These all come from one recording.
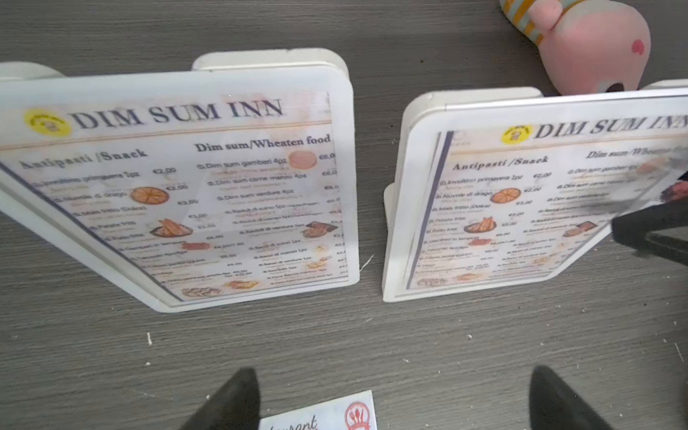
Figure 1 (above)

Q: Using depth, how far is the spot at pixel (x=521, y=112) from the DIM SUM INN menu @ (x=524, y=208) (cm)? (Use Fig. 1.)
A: 8.0
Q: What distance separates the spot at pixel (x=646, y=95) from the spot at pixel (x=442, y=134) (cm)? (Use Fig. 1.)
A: 8.6
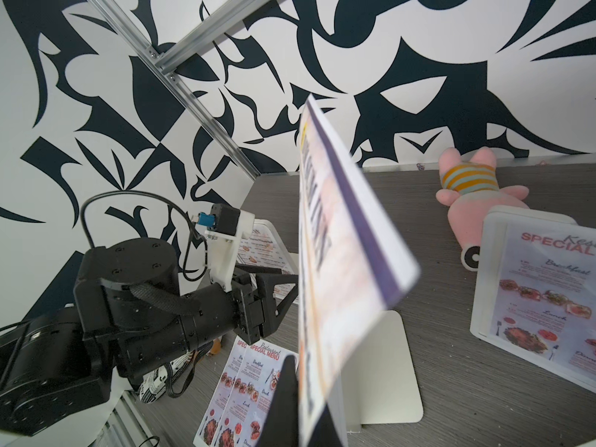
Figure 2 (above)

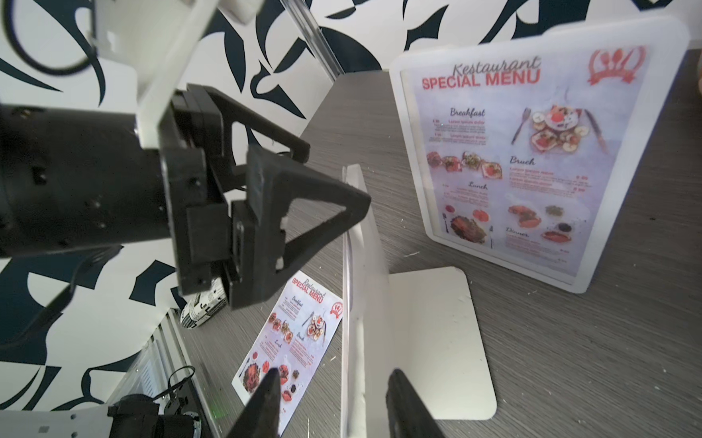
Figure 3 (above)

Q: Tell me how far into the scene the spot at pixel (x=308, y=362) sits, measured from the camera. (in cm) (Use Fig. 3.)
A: 38.2
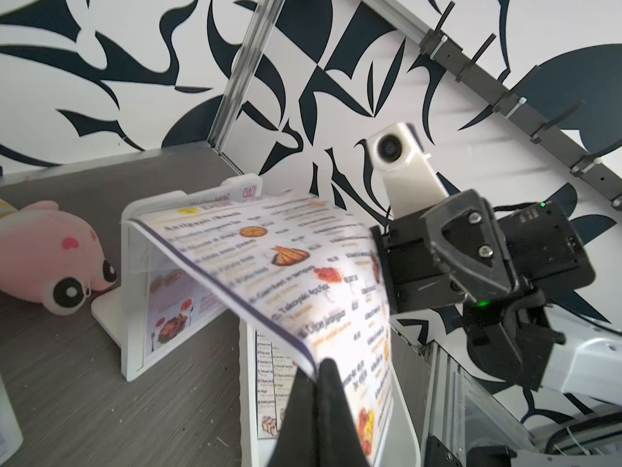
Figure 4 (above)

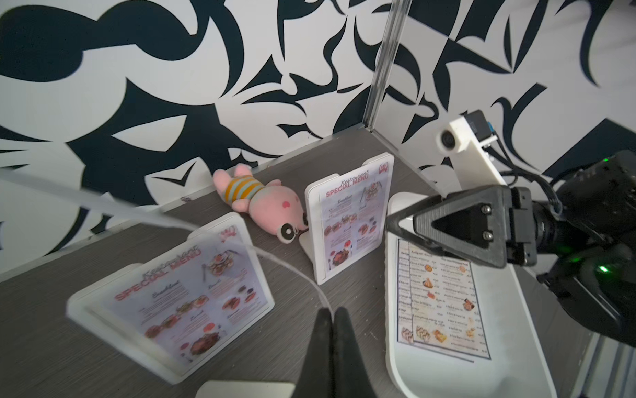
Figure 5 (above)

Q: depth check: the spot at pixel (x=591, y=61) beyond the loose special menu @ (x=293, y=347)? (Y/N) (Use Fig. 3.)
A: N.
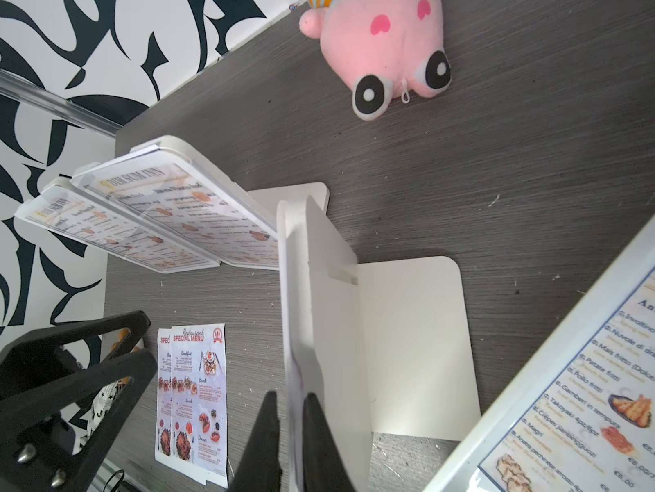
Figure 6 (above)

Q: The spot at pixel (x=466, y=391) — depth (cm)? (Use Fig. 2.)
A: 32.6
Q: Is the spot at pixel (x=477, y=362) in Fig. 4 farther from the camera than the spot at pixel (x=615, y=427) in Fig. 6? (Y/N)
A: Y.
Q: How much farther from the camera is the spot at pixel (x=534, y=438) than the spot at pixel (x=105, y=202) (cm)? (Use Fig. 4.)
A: 19.3
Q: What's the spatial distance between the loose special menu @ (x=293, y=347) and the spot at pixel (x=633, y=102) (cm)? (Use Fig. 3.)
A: 42.9
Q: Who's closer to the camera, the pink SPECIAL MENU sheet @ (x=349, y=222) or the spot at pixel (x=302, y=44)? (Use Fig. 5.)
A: pink SPECIAL MENU sheet @ (x=349, y=222)
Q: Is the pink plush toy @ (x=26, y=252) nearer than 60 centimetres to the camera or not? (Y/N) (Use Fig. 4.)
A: Y.
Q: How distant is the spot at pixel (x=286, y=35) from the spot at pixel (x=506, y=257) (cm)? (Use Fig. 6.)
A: 39.9
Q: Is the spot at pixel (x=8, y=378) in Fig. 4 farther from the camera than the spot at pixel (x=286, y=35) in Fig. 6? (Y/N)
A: N.
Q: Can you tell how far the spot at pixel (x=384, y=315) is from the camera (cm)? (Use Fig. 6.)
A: 29.0
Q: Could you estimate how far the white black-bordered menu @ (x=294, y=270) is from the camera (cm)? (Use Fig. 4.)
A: 12.9
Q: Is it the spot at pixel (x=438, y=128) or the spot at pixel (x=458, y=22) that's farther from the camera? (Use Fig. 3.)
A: spot at pixel (x=458, y=22)
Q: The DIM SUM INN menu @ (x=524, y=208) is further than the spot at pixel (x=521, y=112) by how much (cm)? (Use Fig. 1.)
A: 6.3
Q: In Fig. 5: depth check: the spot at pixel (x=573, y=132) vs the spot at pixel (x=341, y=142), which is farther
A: spot at pixel (x=341, y=142)
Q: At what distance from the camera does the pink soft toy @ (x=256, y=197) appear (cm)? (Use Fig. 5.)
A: 46.7
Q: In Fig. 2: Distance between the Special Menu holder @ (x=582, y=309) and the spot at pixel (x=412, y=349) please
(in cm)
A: 21.4
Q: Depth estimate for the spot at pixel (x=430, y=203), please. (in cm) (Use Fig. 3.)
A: 31.4
